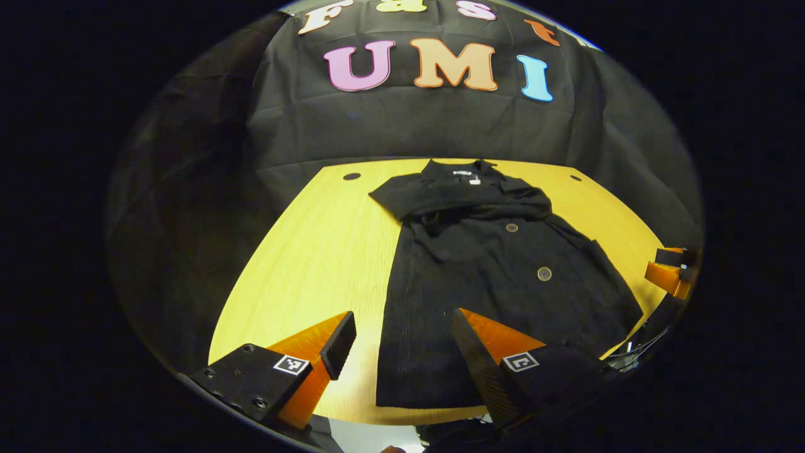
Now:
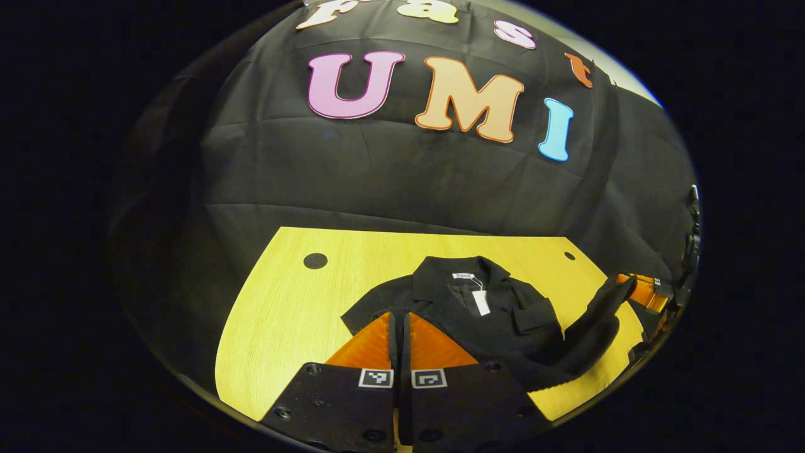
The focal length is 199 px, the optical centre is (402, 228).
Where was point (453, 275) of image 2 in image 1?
[453, 172]
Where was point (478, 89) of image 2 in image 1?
[456, 55]
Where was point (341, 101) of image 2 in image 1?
[357, 78]
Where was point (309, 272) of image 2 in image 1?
[346, 182]
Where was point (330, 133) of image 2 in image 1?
[353, 101]
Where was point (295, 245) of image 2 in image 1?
[335, 173]
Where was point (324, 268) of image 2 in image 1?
[358, 179]
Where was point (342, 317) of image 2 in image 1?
[369, 194]
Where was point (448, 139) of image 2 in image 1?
[444, 93]
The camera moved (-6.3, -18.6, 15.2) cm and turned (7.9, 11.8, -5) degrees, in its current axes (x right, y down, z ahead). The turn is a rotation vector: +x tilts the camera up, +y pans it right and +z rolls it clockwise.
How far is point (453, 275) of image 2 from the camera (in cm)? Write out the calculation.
Match in image 1: (453, 172)
Lens distortion: too large to triangulate
Depth by eye ≈ 37.7 cm
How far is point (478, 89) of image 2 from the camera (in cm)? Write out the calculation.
Match in image 1: (456, 55)
Lens distortion: too large to triangulate
Depth by eye ≈ 42.3 cm
